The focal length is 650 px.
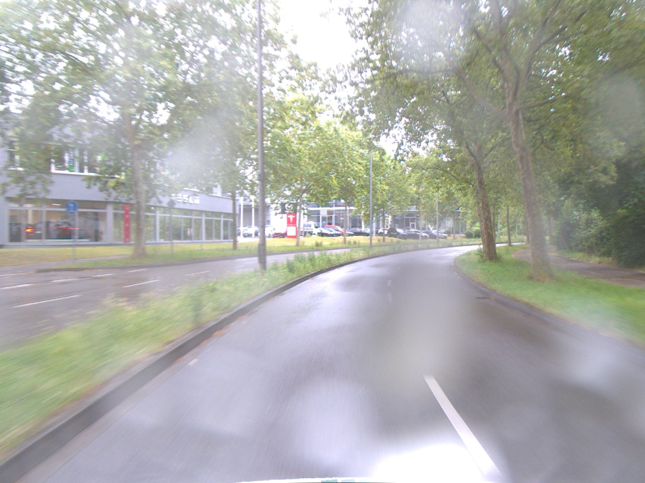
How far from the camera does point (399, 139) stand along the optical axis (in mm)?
38759

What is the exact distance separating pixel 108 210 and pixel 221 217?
73.8 ft

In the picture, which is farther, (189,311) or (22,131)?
(22,131)

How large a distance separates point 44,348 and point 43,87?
2480 centimetres

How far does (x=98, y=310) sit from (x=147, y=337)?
170 centimetres

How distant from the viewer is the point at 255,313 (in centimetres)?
1250

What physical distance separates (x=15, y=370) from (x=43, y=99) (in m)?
25.7

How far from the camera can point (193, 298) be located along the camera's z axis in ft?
39.0

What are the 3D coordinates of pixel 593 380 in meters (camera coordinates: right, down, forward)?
(3.02, 1.48, 7.21)

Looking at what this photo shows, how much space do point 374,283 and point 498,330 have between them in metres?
10.5

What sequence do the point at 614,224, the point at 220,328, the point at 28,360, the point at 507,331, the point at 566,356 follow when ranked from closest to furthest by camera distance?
1. the point at 28,360
2. the point at 566,356
3. the point at 220,328
4. the point at 507,331
5. the point at 614,224

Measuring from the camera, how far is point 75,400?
205 inches

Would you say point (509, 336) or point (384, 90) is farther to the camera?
point (384, 90)

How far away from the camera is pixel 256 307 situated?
1368cm

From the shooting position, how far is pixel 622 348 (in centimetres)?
929

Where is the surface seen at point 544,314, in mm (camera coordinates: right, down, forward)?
(4563, 1431, 13300)

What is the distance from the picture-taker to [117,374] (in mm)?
6100

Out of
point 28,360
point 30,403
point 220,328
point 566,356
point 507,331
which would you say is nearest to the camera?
point 30,403

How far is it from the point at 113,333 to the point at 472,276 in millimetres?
18634

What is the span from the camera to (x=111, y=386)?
5768mm

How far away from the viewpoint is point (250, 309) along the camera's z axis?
13.2m

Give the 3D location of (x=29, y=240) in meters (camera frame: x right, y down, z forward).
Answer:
(-19.45, -0.03, 43.75)

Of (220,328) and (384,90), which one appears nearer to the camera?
(220,328)
